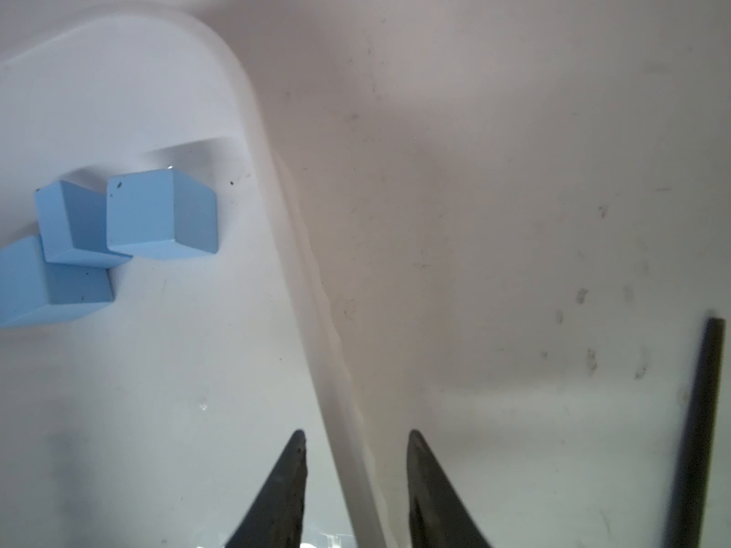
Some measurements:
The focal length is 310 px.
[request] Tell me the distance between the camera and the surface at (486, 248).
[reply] 13.6 cm, roughly.
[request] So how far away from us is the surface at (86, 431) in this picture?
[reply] That's 14.8 cm.
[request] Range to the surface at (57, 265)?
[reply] About 12.9 cm from the camera.
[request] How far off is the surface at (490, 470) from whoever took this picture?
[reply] I'd estimate 13.0 cm.
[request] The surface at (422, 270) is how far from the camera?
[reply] About 13.8 cm from the camera.
